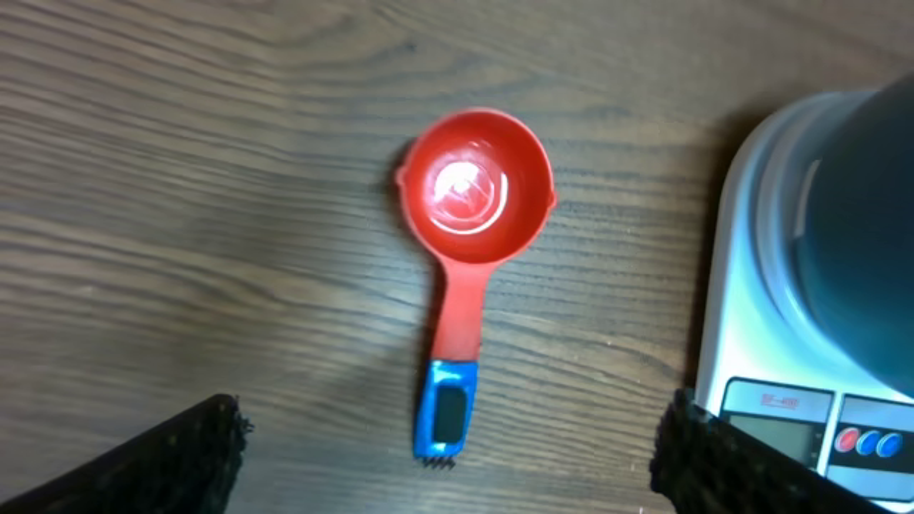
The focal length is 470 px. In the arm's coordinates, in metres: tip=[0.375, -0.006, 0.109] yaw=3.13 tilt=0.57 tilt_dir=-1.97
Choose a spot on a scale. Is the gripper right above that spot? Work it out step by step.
Scale: at (781, 384)
Where the gripper would land: (394, 350)
Gap right in the picture ≈ 0.192 m
Gap up in the picture ≈ -0.020 m
Picture right, in the arm's axes = (cos(yaw), sin(yaw)) = (cos(3.13), sin(3.13)) = (-1.000, 0.012)
Picture up, in the arm's axes = (-sin(yaw), cos(yaw)) = (-0.012, -1.000)
Move = gap right * picture right + gap up * picture up = 0.192 * (-1.000, 0.012) + (-0.020) * (-0.012, -1.000) = (-0.192, 0.022) m
New position = tip + move = (0.375, -0.006) + (-0.192, 0.022) = (0.183, 0.016) m
Distance to move = sqrt((-0.192)^2 + 0.022^2) = 0.193 m
Lined up (within 0.02 m)? 0.193 >= 0.02, so no
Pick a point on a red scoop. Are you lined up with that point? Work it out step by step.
Red scoop: at (474, 176)
Where the gripper would land: (394, 350)
Gap right in the picture ≈ 0.032 m
Gap up in the picture ≈ 0.076 m
Picture right, in the arm's axes = (cos(yaw), sin(yaw)) = (cos(3.13), sin(3.13)) = (-1.000, 0.012)
Picture up, in the arm's axes = (-sin(yaw), cos(yaw)) = (-0.012, -1.000)
Move = gap right * picture right + gap up * picture up = 0.032 * (-1.000, 0.012) + 0.076 * (-0.012, -1.000) = (-0.033, -0.076) m
New position = tip + move = (0.375, -0.006) + (-0.033, -0.076) = (0.342, -0.082) m
Distance to move = sqrt((-0.033)^2 + (-0.076)^2) = 0.083 m
Lined up (within 0.02 m)? 0.083 >= 0.02, so no
